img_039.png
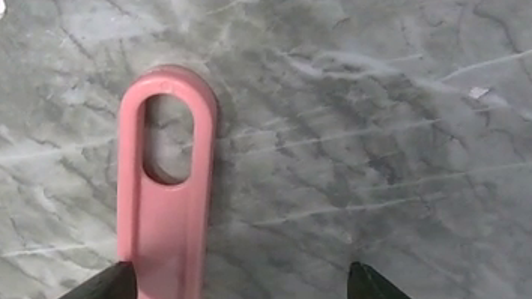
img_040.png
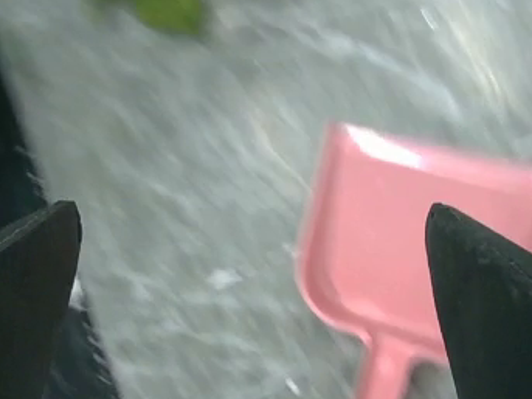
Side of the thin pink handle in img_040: right.
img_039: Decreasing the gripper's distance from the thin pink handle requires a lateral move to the left.
